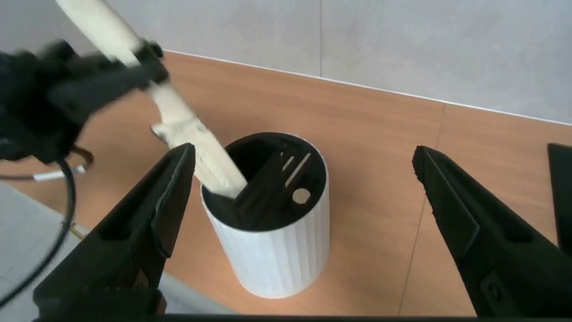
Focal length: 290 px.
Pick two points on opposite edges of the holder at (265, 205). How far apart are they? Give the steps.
True size: about 23.3 cm
Edges: (265, 132), (265, 297)
Size in the image = 297 - 132 = 165 px
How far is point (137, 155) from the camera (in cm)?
68.1
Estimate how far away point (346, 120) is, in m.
0.670
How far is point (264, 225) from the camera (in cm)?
29.1
